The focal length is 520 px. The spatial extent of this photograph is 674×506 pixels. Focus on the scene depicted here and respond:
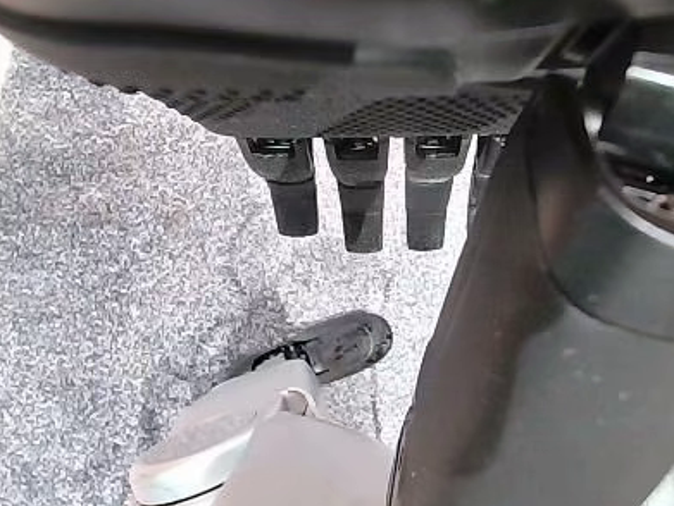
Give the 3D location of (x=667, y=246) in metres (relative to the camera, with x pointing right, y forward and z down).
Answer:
(0.030, 0.044, -0.001)

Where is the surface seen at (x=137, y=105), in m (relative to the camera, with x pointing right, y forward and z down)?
(-0.225, 0.637, -0.166)

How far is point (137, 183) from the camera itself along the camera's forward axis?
2.033ft

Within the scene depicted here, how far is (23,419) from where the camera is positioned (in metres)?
0.569

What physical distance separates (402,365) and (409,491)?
518 millimetres

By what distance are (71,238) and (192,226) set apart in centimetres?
12.5

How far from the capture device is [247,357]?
586mm

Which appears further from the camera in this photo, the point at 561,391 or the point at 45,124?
the point at 45,124

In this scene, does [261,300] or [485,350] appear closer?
[485,350]

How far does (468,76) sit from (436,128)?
35mm

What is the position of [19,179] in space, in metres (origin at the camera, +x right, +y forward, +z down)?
(-0.341, 0.617, -0.077)

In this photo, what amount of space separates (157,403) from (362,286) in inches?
10.00

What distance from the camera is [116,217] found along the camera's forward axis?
612mm

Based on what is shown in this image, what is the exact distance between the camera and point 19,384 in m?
0.575

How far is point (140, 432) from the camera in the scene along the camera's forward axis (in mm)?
570

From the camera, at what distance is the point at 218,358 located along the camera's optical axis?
1.918 feet

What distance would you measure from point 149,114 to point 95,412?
33.4cm

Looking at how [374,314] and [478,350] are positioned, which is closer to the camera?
[478,350]

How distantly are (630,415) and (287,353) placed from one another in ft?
1.673

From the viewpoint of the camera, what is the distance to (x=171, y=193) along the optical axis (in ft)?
2.030

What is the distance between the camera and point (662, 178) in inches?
2.14
